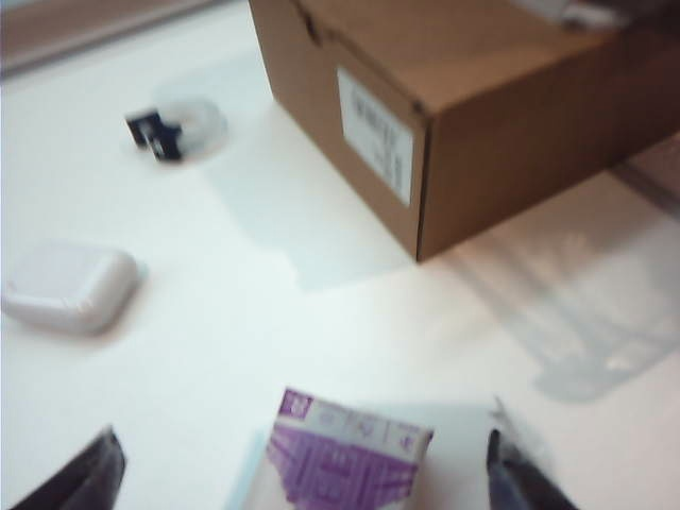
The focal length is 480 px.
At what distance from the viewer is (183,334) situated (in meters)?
0.22

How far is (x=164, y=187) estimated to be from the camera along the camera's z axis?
11.14 inches

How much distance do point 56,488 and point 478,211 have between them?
0.20 meters

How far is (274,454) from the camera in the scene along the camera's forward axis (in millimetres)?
151

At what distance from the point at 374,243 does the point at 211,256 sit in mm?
84

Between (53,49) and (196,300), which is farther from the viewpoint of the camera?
(53,49)

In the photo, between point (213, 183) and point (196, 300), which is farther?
point (213, 183)

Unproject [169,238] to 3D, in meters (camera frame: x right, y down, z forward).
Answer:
(-0.096, -0.009, 0.258)

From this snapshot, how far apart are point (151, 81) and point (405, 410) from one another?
0.985ft

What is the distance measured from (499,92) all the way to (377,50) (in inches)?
2.04

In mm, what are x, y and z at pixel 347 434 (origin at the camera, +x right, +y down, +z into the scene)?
(0, 57, 155)

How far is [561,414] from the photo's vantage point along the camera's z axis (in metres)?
0.19

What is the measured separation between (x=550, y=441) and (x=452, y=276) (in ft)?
0.27

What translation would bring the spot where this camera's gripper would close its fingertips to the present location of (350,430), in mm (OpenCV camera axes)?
(10, 18, 61)

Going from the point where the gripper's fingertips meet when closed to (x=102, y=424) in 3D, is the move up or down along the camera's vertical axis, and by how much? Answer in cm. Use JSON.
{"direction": "down", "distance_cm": 3.0}

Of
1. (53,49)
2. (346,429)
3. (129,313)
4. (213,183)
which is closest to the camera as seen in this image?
(346,429)

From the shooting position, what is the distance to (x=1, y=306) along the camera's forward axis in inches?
8.62

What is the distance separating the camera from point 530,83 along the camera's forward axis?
18.8 cm

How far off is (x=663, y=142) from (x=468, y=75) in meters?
0.17

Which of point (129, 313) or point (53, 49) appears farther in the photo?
point (53, 49)

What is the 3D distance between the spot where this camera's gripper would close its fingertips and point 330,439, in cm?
6.2

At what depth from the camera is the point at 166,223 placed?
26.5 cm

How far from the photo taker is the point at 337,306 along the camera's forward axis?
0.23 m

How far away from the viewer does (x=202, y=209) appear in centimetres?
27.0

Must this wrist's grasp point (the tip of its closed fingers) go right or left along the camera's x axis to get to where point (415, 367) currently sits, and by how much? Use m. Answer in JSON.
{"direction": "right", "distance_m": 0.038}

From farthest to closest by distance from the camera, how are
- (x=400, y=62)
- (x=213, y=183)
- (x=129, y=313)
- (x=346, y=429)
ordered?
1. (x=213, y=183)
2. (x=129, y=313)
3. (x=400, y=62)
4. (x=346, y=429)

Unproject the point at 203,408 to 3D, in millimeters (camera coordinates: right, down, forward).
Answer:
(-60, 62, 198)
